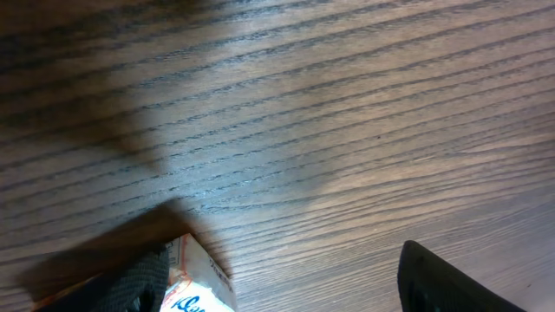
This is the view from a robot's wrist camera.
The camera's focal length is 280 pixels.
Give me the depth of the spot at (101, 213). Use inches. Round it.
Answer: 4in
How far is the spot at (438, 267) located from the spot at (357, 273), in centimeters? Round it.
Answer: 13cm
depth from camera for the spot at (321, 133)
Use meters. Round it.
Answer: 0.12m
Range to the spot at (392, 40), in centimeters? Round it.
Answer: 11cm
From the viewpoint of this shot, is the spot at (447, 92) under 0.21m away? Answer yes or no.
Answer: yes
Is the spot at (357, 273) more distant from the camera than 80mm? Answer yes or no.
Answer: yes
